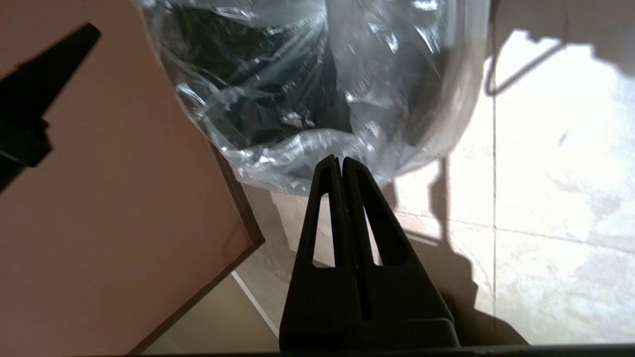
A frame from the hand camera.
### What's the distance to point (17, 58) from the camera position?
51.2 centimetres

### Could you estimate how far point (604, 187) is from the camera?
37.6 centimetres

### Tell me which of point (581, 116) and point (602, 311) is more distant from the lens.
Point (602, 311)

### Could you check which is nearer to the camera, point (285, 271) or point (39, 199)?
Point (39, 199)

